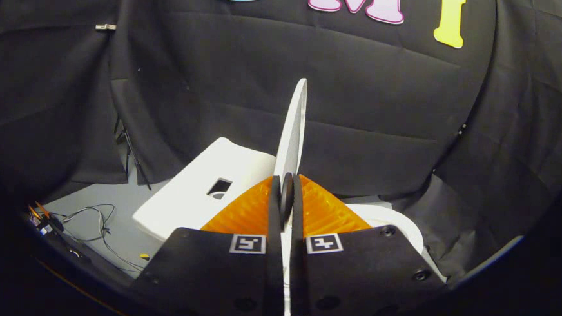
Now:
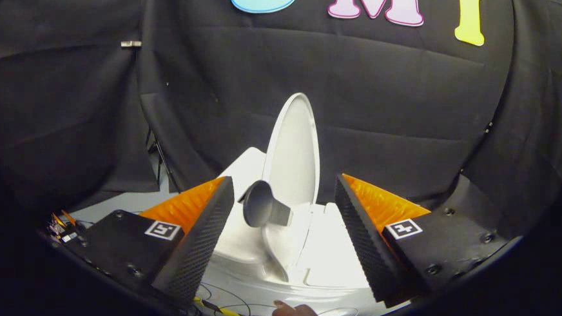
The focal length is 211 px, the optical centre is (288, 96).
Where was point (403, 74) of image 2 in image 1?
[378, 70]
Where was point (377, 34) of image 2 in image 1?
[356, 29]
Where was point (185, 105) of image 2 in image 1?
[155, 93]
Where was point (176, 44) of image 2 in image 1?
[151, 29]
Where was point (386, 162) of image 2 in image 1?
[357, 158]
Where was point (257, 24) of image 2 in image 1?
[235, 12]
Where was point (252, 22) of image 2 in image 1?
[230, 9]
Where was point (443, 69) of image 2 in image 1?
[419, 68]
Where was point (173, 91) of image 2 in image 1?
[143, 78]
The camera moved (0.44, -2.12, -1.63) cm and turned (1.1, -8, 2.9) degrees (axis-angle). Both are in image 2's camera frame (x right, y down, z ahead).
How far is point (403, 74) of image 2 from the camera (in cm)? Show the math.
Match in image 1: (378, 70)
Lens distortion: too large to triangulate
Depth ~ 67.5 cm
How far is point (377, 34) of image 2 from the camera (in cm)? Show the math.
Match in image 1: (356, 29)
Lens distortion: too large to triangulate
Depth ~ 66.2 cm
